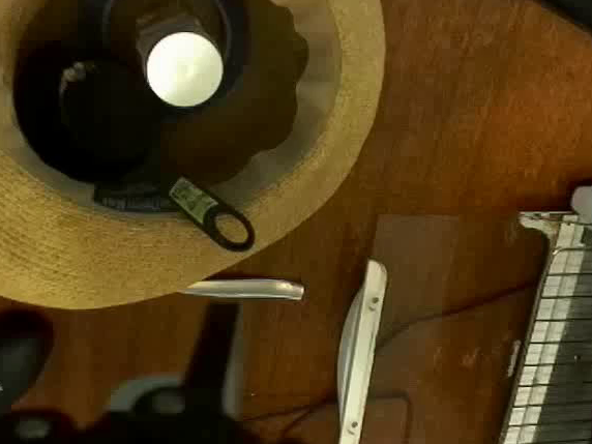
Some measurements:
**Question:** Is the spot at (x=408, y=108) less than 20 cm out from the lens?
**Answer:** No

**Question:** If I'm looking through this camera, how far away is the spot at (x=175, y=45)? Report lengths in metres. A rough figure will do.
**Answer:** Around 0.42 m

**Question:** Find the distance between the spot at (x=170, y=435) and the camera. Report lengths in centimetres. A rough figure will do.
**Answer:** Around 11 cm

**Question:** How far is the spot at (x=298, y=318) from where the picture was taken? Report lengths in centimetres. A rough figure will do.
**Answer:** Around 63 cm

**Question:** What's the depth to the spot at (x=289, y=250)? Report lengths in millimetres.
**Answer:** Around 601 mm

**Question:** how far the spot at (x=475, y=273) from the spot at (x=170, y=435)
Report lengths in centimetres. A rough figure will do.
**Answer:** Around 57 cm

